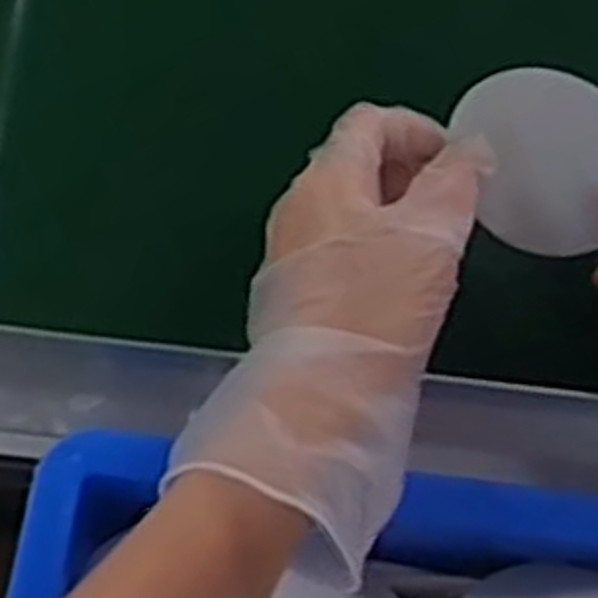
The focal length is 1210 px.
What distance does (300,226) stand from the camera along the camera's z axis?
15.85 inches

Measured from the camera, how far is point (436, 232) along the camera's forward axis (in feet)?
1.30

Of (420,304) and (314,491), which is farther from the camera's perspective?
(420,304)

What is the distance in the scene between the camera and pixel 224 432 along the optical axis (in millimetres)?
363

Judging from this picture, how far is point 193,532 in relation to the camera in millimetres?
350

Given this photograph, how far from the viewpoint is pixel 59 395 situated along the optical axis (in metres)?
0.45

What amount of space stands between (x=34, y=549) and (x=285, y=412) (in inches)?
4.10

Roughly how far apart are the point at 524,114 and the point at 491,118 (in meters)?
0.01

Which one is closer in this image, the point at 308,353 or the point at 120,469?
the point at 308,353

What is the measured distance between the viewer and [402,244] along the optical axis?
388 millimetres

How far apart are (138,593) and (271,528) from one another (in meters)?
0.04

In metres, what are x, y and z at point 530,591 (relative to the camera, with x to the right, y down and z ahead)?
(0.080, 0.101, 0.440)

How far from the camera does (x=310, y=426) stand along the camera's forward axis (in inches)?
14.12

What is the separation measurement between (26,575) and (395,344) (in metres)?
0.14

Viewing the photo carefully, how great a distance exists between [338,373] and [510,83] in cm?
12.7

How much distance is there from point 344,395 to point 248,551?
0.05m

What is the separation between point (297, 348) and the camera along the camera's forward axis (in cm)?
37.2

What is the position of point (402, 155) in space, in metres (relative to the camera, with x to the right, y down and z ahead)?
(0.038, -0.053, 0.444)

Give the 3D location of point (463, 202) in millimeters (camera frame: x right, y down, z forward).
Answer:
(55, -33, 411)

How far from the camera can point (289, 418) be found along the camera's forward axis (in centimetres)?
35.8

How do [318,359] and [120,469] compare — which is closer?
[318,359]
